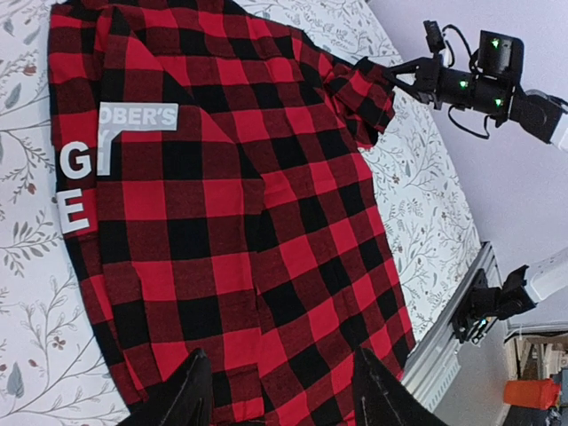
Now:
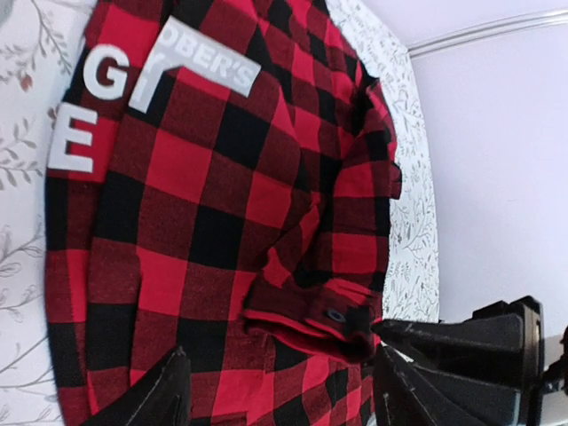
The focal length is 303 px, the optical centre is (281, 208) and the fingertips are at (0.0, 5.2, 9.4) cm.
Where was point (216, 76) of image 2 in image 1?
[149, 126]
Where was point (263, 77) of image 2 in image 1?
[182, 110]
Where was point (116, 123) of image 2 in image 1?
[94, 190]
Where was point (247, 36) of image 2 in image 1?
[159, 86]
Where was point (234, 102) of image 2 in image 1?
[167, 139]
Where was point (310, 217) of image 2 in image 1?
[276, 192]
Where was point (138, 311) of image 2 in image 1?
[144, 302]
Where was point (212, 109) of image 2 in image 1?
[153, 151]
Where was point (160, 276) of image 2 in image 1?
[153, 276]
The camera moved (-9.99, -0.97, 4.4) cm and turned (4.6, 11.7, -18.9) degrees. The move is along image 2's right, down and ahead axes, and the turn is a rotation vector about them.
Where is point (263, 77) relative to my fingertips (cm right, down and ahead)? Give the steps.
Match in image 1: (182, 110)
Lens distortion: small
Corrected for the turn = (182, 110) rotated by (-4.6, -11.7, 18.9) degrees = (149, 91)
Shift in x = 149 − 263 = -114 px
Pixels from centre = 149 − 281 = -132 px
Depth = (focal length × move right − pixels from centre × move ahead) ÷ shift = (303 × (-9.99) − (-132) × 4.4) ÷ (-114) = (-3026.97 − (-580.8)) ÷ (-114) = -2446.17 ÷ (-114) = 21.5 cm
Right of the camera ≈ -1.4 cm
Down from the camera ≈ -10.0 cm
From the fingertips = (right, down, depth) − fingertips = (-1.4, -10.0, 21.5) − (0.0, 5.2, 9.4) = (-1.4, -15.2, 12.1) cm
Is that point where the fingertips would close? no
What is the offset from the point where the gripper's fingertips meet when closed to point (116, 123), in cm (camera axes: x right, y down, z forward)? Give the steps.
Match in image 1: (94, 190)
Lens distortion: too large to triangulate
Depth ≈ 15.2 cm
Right of the camera ≈ -9.5 cm
Down from the camera ≈ -4.9 cm
From the fingertips = (right, down, depth) − fingertips = (-9.5, -4.9, 15.2) − (0.0, 5.2, 9.4) = (-9.5, -10.1, 5.8) cm
Is that point where the fingertips would close? no
